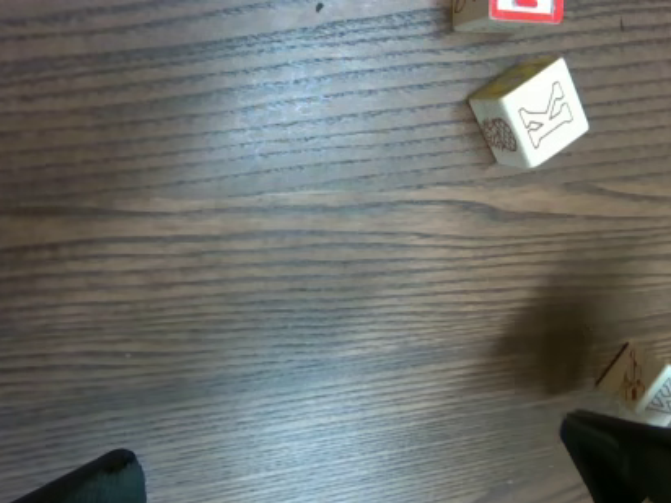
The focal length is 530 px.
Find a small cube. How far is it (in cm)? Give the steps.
Pixel: (528, 108)
Endpoints: (484, 137), (576, 91)
Span in pixels = √((576 - 484)² + (137 - 91)²) = 103 px
Real span ≈ 3.9 cm
Distance = focal length × real span / span in pixels = 530 × 3.9 / 103 = 20.1 cm
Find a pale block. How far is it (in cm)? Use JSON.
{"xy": [650, 388], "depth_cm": 28.4}
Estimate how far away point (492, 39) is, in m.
0.212
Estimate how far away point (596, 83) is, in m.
0.235
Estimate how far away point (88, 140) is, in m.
0.175
